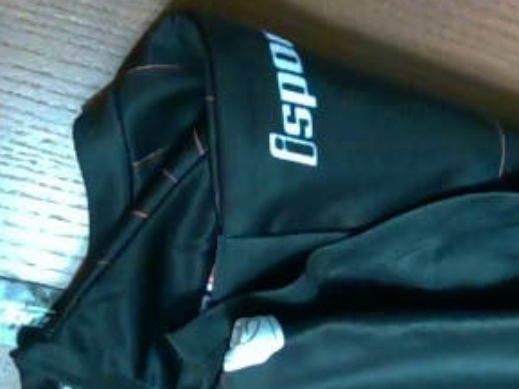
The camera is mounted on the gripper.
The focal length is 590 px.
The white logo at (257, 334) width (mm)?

Looks like 18 mm.

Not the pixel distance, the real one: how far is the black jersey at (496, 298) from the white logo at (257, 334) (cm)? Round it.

Around 9 cm.

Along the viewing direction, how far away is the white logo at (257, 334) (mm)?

Roughly 195 mm.

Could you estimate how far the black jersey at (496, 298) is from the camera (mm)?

Looks like 207 mm.

